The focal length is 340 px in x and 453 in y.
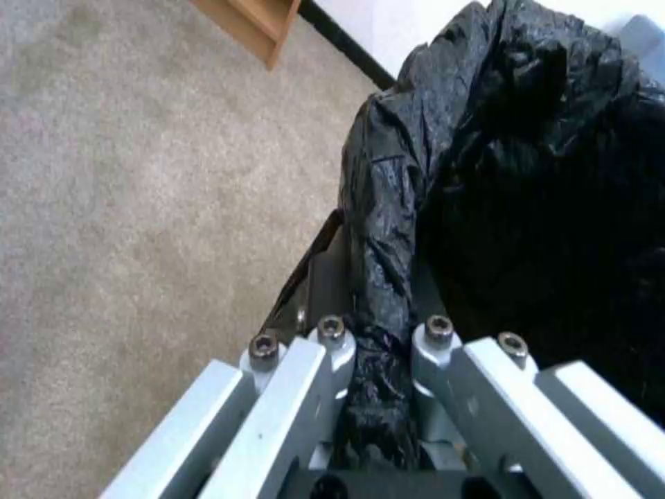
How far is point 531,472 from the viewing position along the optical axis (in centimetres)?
6.0

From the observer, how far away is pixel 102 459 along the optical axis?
33.1 cm

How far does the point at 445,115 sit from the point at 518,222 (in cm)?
9.7

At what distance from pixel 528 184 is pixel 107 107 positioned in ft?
1.854

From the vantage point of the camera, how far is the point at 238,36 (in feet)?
2.531

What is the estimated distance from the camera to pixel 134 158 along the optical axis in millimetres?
494

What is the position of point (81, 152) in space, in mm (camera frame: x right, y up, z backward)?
(-340, 97, -451)

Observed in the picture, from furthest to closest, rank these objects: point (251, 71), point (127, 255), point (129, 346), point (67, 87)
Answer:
point (251, 71) > point (67, 87) > point (127, 255) > point (129, 346)

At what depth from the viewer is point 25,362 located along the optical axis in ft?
1.078

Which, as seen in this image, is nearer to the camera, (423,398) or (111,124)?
(423,398)

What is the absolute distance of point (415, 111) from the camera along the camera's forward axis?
0.122 m

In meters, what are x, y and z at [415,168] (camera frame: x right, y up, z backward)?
(0.028, 0.020, -0.114)

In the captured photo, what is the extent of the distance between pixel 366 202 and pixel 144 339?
386 millimetres

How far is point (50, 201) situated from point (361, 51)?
91.1cm

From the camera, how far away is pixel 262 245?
56.6 centimetres

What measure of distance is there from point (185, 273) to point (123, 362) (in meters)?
0.117

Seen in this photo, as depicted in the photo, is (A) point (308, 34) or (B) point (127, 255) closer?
(B) point (127, 255)

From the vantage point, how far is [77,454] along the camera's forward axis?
322mm

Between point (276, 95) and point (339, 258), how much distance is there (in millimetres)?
723

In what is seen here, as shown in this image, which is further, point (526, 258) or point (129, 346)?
point (129, 346)

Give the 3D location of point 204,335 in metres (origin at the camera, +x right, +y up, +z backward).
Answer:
(-0.169, -0.085, -0.443)

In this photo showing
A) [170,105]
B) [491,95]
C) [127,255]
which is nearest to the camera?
[491,95]

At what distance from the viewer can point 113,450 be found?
1.110 feet
